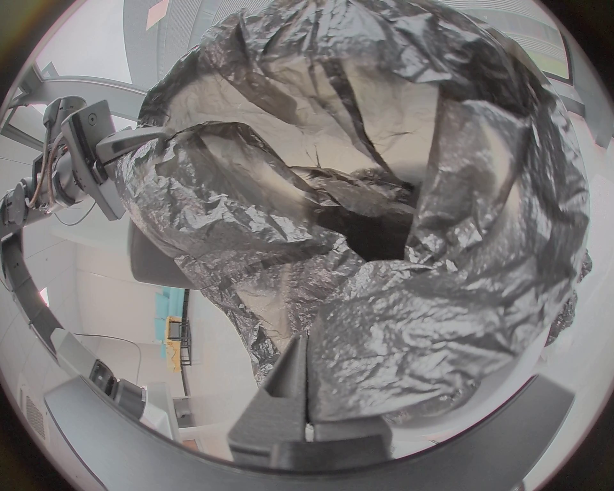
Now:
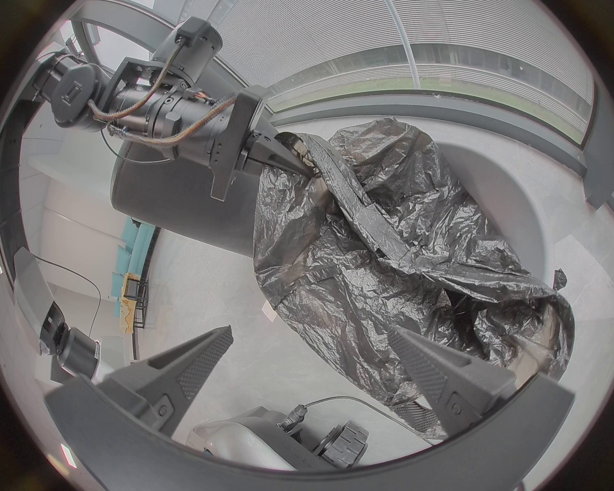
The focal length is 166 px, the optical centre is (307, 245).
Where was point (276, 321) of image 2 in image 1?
hidden
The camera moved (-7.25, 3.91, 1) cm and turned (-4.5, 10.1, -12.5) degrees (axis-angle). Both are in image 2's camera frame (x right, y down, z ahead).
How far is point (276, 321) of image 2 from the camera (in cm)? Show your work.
In image 1: hidden, so can't triangulate
Estimated depth ≈ 45.4 cm
